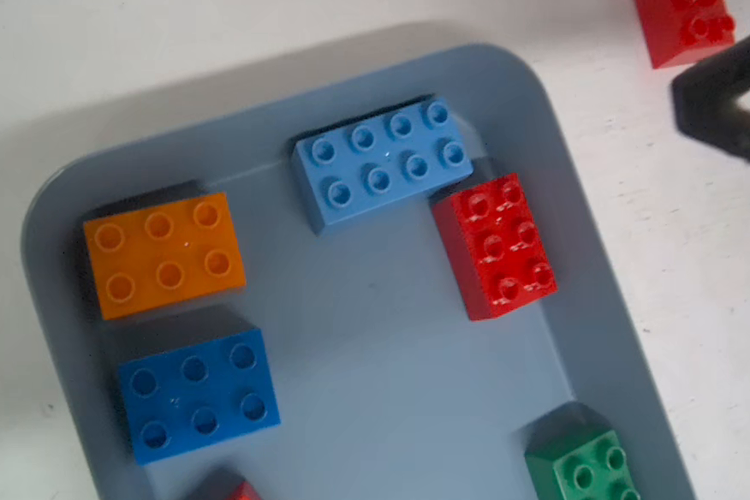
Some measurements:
Sweeping a sheet leftward across the whole view, which ends up covered last: the light blue brick located at (383,165) or the dark blue brick located at (199,395)?
The dark blue brick.
Sliding the short red brick located at (496,245) straight sideways out of the frame, which way is the longer trip, left or right?
Left.
If you scanned the image starting at its left edge, which would you reach last, the light blue brick located at (383,165) or the dark blue brick located at (199,395)?
The light blue brick.
Which is safer from a crop that removes the top part of the photo, the dark blue brick located at (199,395) or the short red brick located at (496,245)?
The dark blue brick.
